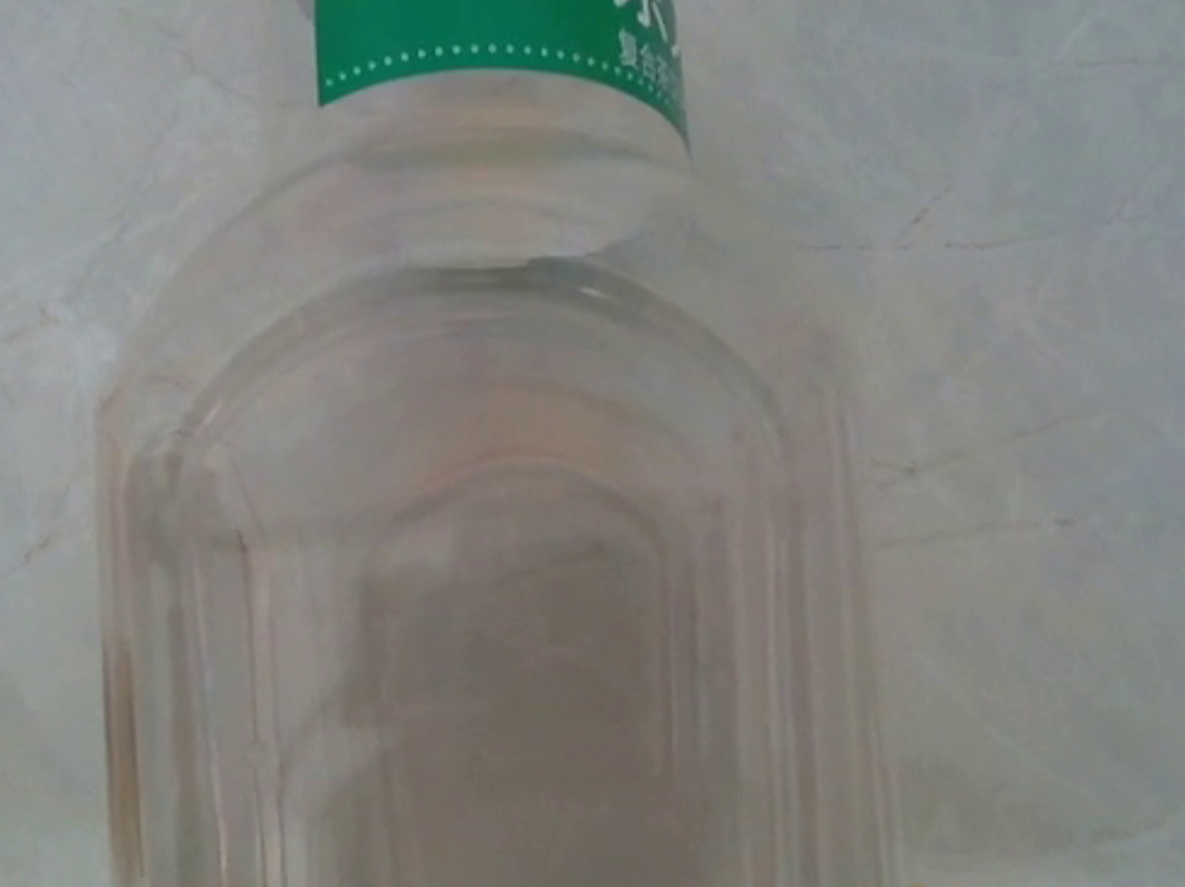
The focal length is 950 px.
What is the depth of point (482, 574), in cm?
11.5
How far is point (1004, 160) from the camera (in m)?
0.119
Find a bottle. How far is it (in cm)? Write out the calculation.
Position in the image: (504, 822)
Edge pixels: (105, 595), (856, 553)
Apparent size = sqrt((856 - 105)^2 + (595 - 553)^2) = 752 px
Actual size: about 9.6 cm
Depth = focal length * actual size / apparent size = 950 * 9.6 / 752 = 12.1 cm
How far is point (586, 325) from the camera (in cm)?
11.6
